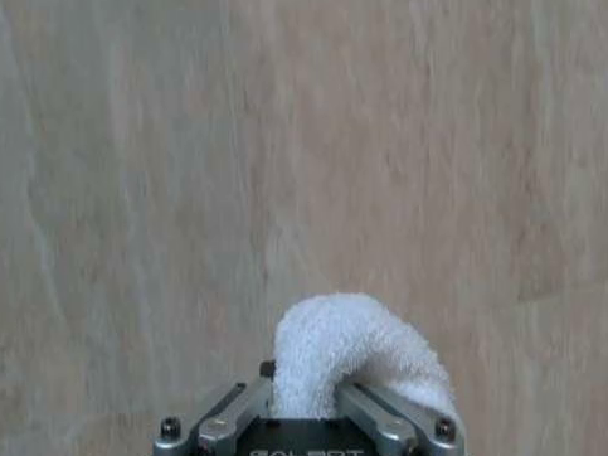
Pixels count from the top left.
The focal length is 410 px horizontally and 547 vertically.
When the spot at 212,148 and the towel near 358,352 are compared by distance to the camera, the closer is the towel near 358,352.
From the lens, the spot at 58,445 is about 20.2 centimeters away.
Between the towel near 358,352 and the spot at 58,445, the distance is 16.3 centimeters.
